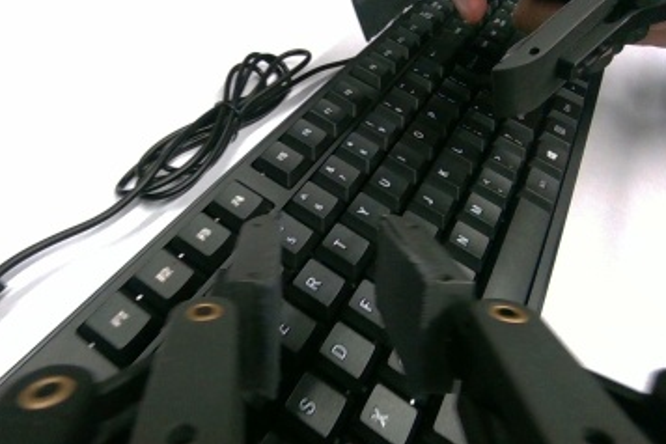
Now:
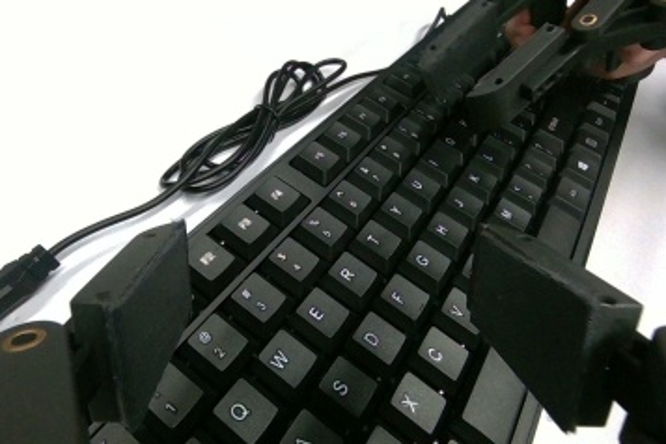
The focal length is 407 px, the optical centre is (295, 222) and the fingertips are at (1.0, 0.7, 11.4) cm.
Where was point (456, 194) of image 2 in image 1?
[424, 191]
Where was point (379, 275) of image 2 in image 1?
[347, 281]
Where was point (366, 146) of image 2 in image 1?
[332, 143]
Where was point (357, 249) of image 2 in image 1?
[323, 255]
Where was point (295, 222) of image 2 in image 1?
[257, 230]
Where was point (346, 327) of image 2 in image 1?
[313, 340]
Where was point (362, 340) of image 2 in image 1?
[330, 353]
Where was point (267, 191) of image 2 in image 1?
[228, 197]
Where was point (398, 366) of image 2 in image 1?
[367, 377]
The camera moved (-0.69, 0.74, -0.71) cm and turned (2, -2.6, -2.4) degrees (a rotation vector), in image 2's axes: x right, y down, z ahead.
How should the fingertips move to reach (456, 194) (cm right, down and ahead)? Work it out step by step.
In image 1: (424, 191)
Lens distortion: small
Corrected for the turn = (424, 191) rotated by (-2, 2.6, 2.4) degrees = (445, 211)
Shift in y = 211 - 194 = 17 px
Pixels from centre = 211 - 222 = -11 px
Depth = (focal length * move down - pixels from centre * move ahead) / shift = (407 * 0.74 - (-11) * (-0.71)) / 17 = (301.18 - 7.81) / 17 = 293.37 / 17 = 17.3 cm
Right of the camera = (x - centre x) * depth / focal length = (456 - 295) * 17.3 / 407 = 6.8 cm
Down from the camera = (y - centre y) * depth / focal length = (194 - 222) * 17.3 / 407 = -1.2 cm
Offset = (right, down, depth) - fingertips = (6.8, -1.2, 17.3) - (1.0, 0.7, 11.4) = (5.8, -1.9, 5.9) cm
Between the fingers? no
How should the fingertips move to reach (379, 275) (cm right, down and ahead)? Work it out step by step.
In image 1: (347, 281)
Lens distortion: small
Corrected for the turn = (347, 281) rotated by (-2, 2.6, 2.4) degrees = (363, 299)
Shift in y = 299 - 275 = 24 px
Pixels from centre = 299 - 222 = 77 px
Depth = (focal length * move down - pixels from centre * move ahead) / shift = (407 * 0.74 - 77 * (-0.71)) / 24 = (301.18 - (-54.67)) / 24 = 355.85 / 24 = 14.8 cm
Right of the camera = (x - centre x) * depth / focal length = (379 - 295) * 14.8 / 407 = 3.1 cm
Down from the camera = (y - centre y) * depth / focal length = (275 - 222) * 14.8 / 407 = 1.9 cm
Offset = (right, down, depth) - fingertips = (3.1, 1.9, 14.8) - (1.0, 0.7, 11.4) = (2.1, 1.2, 3.4) cm
Between the fingers? no
